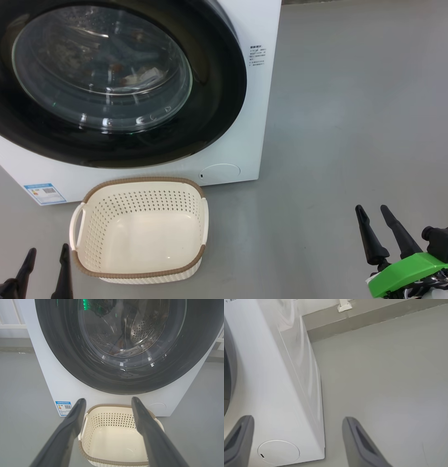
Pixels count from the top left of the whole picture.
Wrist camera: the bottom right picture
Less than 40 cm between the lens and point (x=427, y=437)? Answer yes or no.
No.
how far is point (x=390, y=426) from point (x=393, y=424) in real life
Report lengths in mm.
~8 mm.
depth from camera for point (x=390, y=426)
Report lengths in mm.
~625 mm.
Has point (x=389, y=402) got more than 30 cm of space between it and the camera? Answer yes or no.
Yes.
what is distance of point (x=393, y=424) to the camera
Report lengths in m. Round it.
~0.63 m.
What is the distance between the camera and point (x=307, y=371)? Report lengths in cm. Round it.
~59 cm.
